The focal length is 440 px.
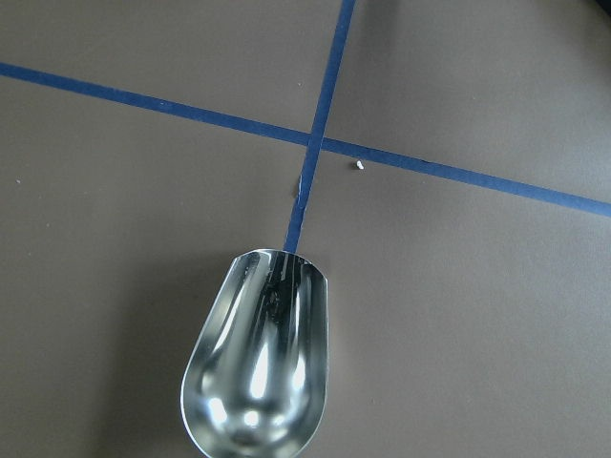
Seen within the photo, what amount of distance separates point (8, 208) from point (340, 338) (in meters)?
0.272

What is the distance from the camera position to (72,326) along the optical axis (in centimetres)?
33.3

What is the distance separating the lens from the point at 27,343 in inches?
13.05

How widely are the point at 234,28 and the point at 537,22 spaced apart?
24.1cm

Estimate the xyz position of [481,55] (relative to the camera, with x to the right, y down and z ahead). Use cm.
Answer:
(13.9, -13.6, 35.0)

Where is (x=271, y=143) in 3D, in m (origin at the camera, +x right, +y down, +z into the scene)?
(-0.027, -0.065, 0.343)

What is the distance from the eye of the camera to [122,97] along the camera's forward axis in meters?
0.342

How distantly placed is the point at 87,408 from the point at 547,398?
0.349m

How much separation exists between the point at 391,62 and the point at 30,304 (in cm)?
33.5

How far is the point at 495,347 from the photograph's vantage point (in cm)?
33.9

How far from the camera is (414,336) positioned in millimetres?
338

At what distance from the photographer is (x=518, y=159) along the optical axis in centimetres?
34.6

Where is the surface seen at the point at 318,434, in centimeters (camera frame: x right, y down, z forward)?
(0.9, 15.7, 33.3)

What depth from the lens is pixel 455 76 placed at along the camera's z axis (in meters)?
0.348

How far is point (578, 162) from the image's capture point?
1.138 feet

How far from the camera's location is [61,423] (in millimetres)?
329

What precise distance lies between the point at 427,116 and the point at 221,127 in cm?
16.1

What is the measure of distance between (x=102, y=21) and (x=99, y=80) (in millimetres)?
47
